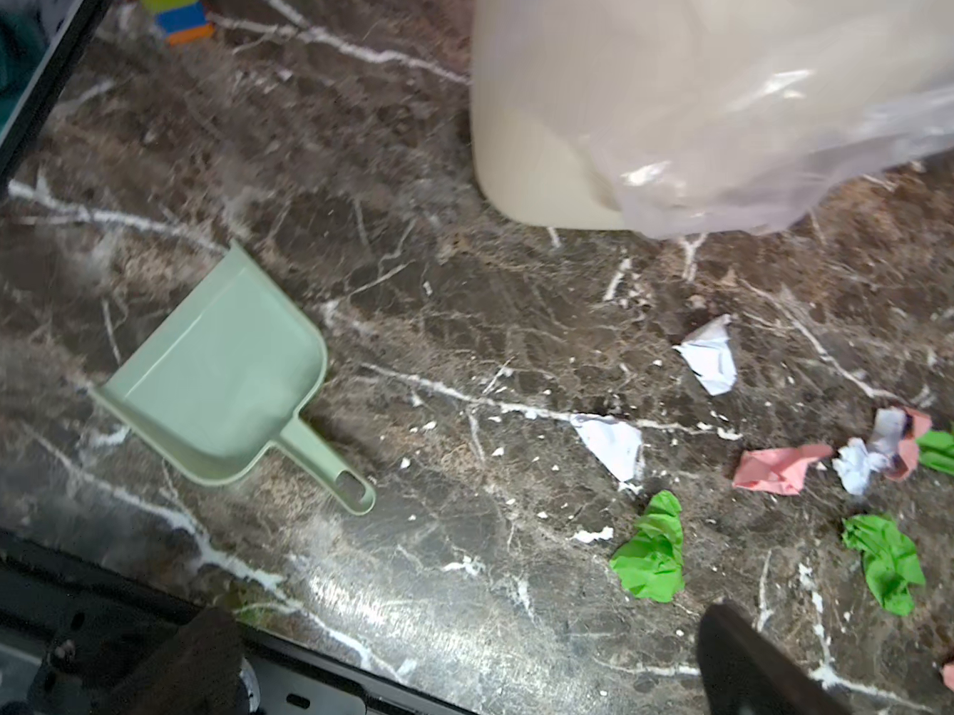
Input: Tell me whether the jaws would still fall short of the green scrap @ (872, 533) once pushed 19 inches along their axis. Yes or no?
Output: no
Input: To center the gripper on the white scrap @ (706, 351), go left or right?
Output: right
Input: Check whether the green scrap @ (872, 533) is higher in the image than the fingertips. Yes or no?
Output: yes
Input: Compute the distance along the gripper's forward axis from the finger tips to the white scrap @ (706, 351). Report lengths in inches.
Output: 11 inches
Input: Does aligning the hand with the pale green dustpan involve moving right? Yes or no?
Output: no
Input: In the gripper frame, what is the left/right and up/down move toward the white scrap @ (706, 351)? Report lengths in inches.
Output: right 8 inches, down 3 inches
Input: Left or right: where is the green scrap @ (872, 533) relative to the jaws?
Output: right
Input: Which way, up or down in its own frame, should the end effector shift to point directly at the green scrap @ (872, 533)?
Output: down
